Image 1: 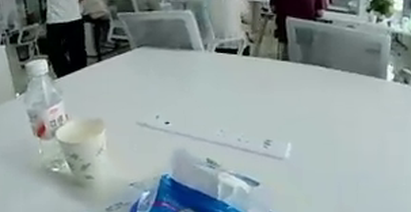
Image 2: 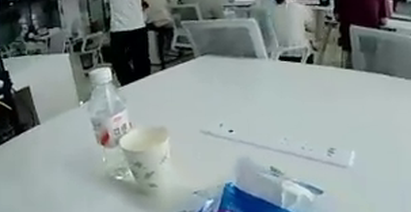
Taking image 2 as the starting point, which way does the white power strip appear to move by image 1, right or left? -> left
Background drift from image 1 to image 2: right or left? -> right
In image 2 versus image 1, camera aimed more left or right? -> left
